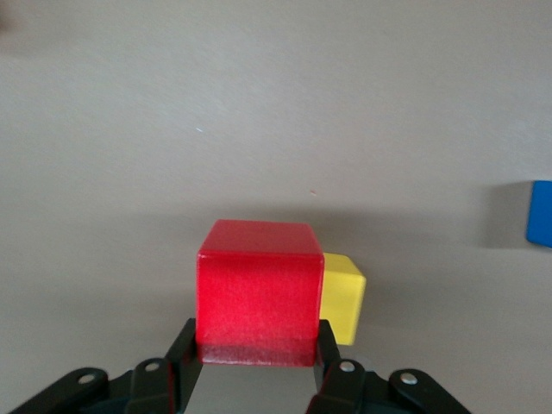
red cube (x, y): [260, 294]
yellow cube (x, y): [345, 297]
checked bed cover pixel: no checked bed cover in this image
